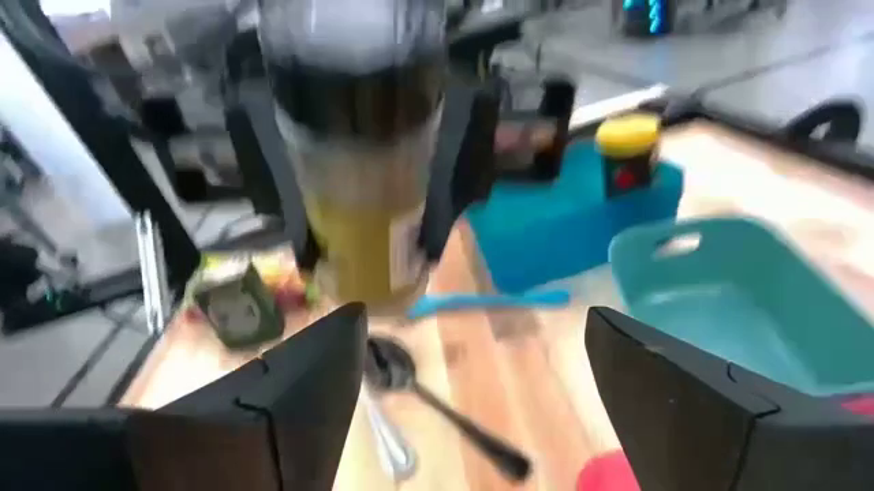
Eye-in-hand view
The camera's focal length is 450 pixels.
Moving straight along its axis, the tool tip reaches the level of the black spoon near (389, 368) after 194 mm.
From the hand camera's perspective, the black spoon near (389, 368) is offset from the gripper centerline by 154 mm down.
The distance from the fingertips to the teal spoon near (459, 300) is 299 mm.
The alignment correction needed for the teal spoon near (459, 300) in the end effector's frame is 9 mm right and 133 mm down.
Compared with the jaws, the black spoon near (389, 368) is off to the left.
